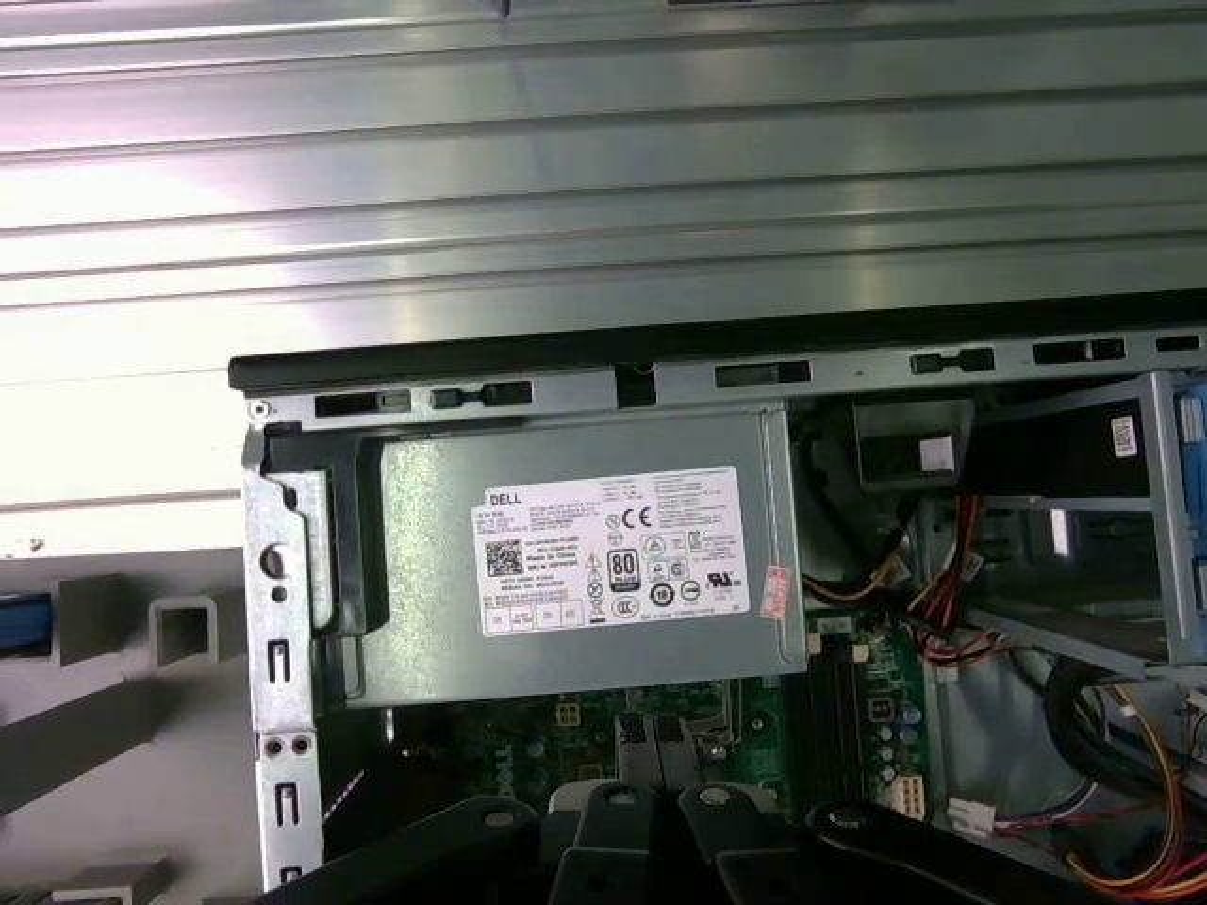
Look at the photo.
the power-supply box at x=568, y=568 width - 0.076 m.
longest extent of the power-supply box at x=568, y=568 - 0.117 m.
the power-supply box at x=568, y=568 camera distance - 0.214 m.
